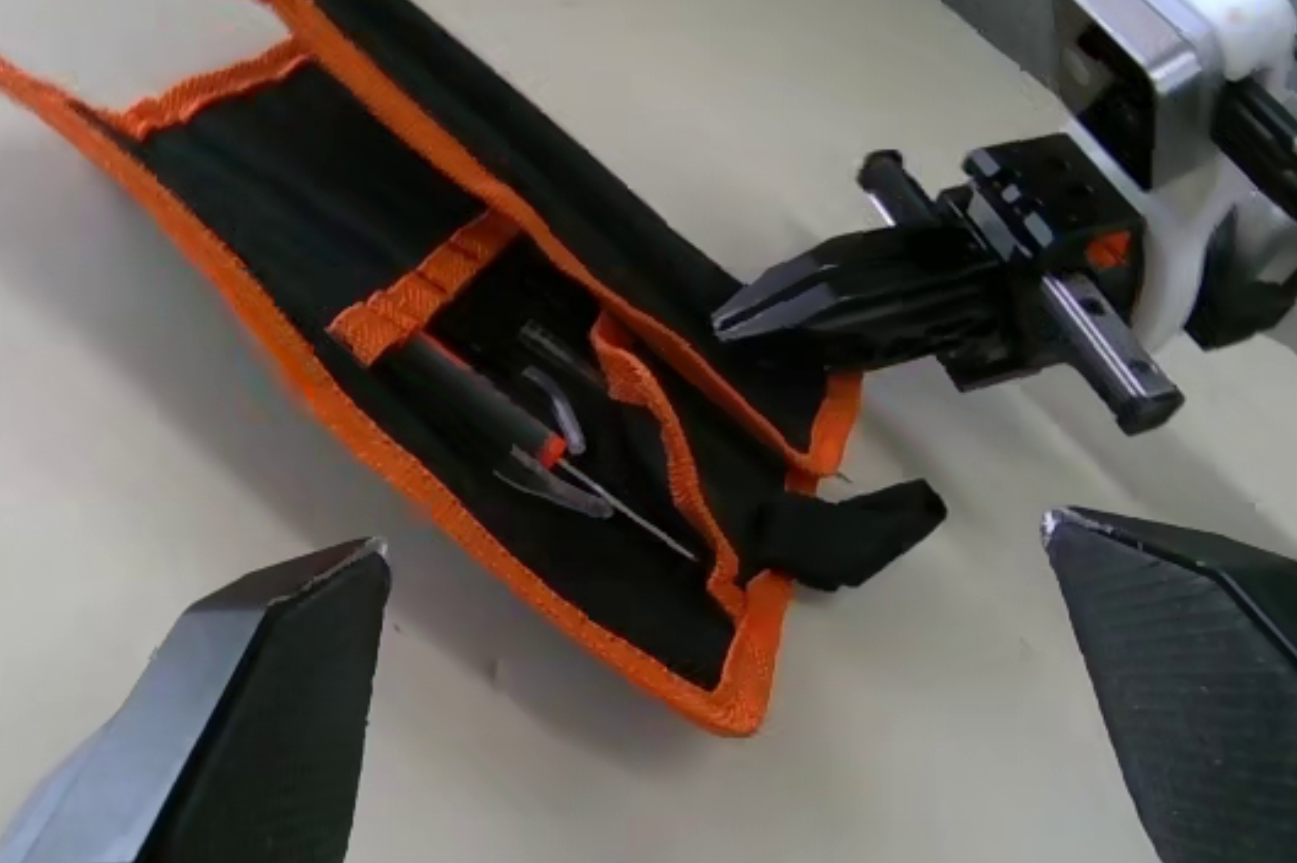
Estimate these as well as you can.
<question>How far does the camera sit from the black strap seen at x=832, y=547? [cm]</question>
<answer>roughly 21.2 cm</answer>
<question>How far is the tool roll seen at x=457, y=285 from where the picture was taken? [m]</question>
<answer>roughly 0.207 m</answer>
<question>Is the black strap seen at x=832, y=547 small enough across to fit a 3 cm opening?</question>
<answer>yes</answer>
